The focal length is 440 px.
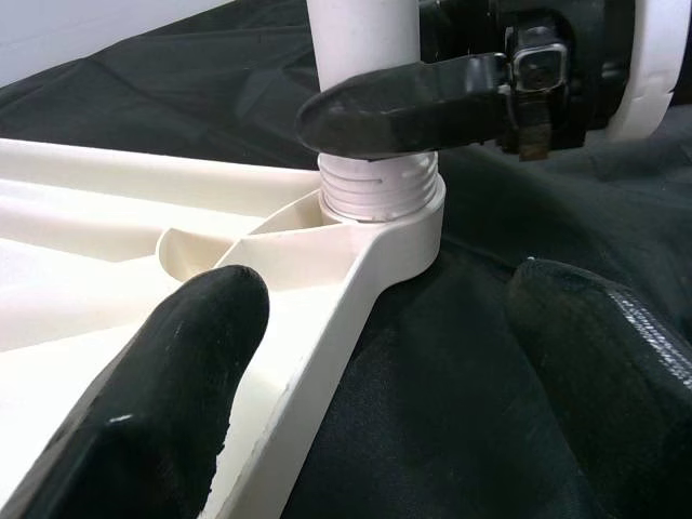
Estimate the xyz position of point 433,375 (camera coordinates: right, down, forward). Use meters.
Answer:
(0.031, 0.044, 0.165)

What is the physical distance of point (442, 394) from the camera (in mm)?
160

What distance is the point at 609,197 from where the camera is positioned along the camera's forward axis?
0.210 meters

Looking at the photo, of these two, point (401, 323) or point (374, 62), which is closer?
point (374, 62)

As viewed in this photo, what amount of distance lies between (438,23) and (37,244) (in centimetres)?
21.8

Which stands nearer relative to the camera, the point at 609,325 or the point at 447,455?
the point at 609,325

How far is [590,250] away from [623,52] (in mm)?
97

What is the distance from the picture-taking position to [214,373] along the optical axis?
7.1 cm

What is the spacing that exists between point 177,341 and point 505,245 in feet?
0.546

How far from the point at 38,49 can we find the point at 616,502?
1.999ft

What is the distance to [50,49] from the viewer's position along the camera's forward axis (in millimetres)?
475

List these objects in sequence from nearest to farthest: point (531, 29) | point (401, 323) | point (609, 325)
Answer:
1. point (609, 325)
2. point (531, 29)
3. point (401, 323)

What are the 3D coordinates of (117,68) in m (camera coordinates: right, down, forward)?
(-0.259, -0.209, 0.479)

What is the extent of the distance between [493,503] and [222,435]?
0.321ft

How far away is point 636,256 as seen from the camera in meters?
0.180

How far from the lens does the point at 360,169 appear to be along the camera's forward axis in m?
0.150

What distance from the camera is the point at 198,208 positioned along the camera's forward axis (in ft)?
0.673

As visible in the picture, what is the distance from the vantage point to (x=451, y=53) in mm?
153

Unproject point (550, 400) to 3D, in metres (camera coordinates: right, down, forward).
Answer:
(0.037, 0.026, 0.081)

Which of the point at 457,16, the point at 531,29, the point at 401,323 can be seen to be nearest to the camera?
the point at 531,29

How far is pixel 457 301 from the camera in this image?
18.8 centimetres

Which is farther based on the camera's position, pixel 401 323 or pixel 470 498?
pixel 401 323
